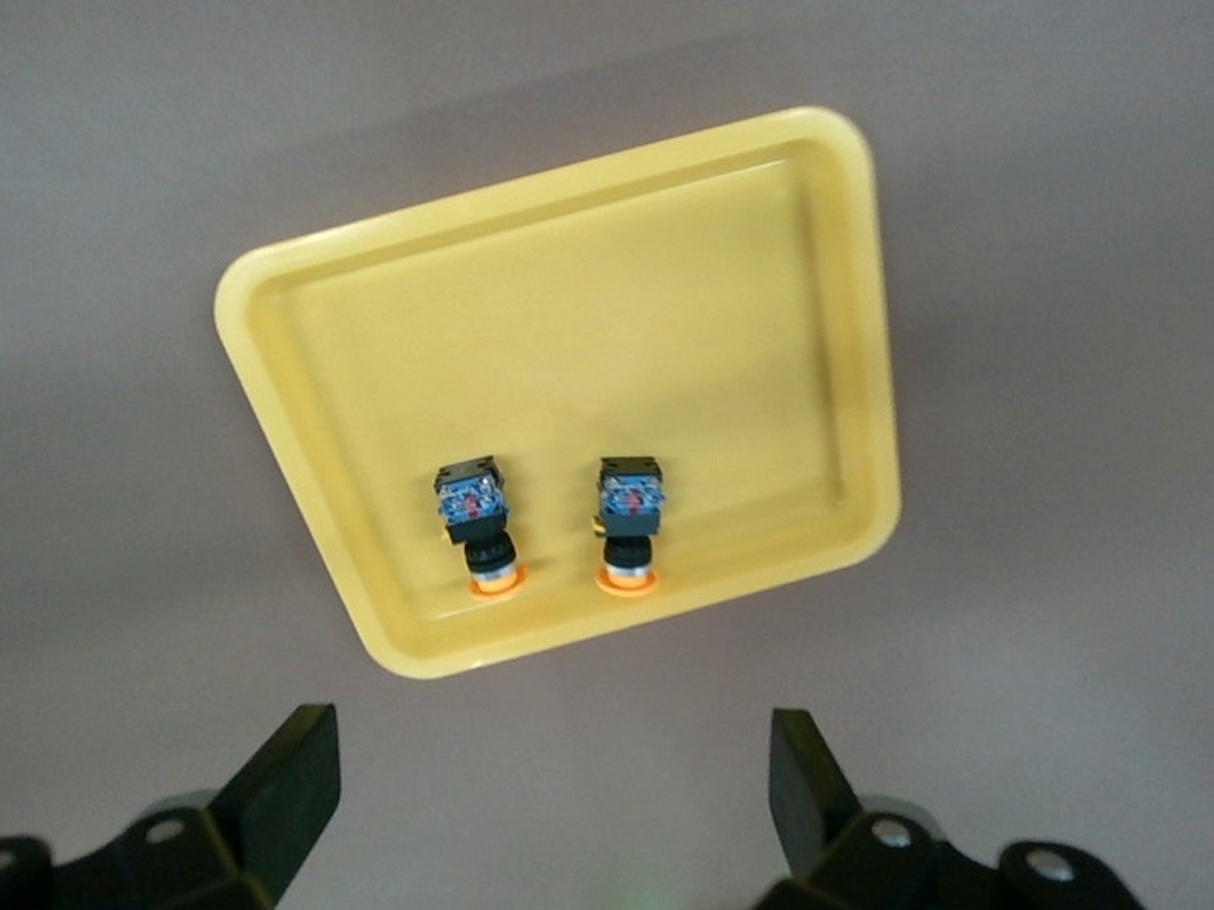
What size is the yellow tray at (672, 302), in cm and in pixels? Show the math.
Physical size ≈ 34.0 cm
Edge pixels: (286, 479), (884, 320)
Size in the image = √((884 − 286)² + (479 − 320)²) = 619 px
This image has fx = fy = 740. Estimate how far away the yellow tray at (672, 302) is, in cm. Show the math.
Distance from the camera = focal length × physical size ÷ size in the image = 740 × 34.0 ÷ 619 = 40.6 cm
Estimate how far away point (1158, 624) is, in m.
0.539
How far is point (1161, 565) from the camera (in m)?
0.518
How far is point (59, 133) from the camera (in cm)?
34.5
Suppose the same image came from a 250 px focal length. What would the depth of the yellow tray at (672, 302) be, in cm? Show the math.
Distance from the camera = focal length × physical size ÷ size in the image = 250 × 34.0 ÷ 619 = 13.7 cm
